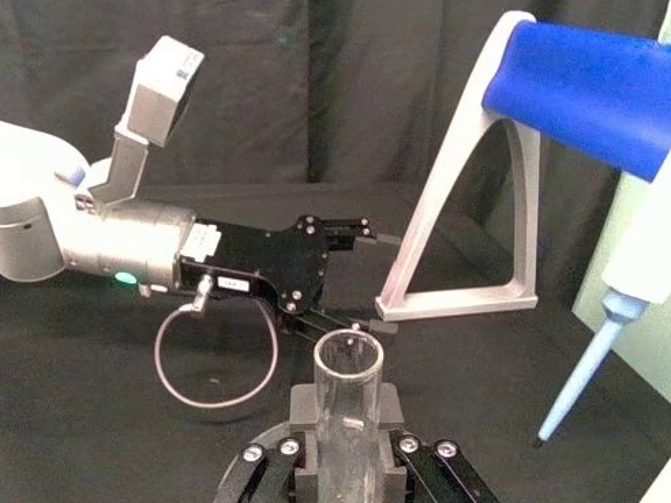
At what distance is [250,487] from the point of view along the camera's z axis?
0.128m

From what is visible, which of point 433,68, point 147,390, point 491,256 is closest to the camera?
point 147,390

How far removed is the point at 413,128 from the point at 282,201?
0.231m

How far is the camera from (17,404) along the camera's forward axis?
38.2 centimetres

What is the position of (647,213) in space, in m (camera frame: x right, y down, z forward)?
(0.142, -0.018, 0.251)

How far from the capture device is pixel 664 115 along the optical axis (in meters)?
0.285

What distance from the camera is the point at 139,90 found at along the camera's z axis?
25.2 cm

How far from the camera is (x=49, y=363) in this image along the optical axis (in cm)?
42.1

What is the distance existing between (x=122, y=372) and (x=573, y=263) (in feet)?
2.494

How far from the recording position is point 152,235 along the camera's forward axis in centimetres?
34.7

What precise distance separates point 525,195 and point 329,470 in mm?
411

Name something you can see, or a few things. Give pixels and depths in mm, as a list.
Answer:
- tube [348, 406]: 131 mm

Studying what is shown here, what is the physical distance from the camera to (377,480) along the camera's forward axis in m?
0.141

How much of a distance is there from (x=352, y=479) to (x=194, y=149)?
69.9 cm

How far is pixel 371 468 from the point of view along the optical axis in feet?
0.460

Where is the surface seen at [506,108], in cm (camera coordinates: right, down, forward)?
(12.9, -10.8, 40.8)

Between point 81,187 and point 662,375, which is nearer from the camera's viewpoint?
point 81,187

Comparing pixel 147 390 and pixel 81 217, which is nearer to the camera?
pixel 81 217
